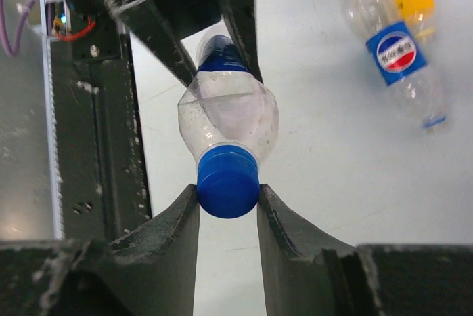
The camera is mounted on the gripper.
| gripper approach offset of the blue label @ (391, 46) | 0.299 m. |
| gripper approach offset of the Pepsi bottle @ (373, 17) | 0.363 m. |
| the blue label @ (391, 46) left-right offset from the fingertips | 0.232 m to the right. |
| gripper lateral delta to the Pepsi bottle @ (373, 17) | 0.223 m to the right. |
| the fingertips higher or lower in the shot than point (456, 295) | Higher. |
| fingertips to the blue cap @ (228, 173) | 0.021 m. |
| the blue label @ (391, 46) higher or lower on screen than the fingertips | Higher. |
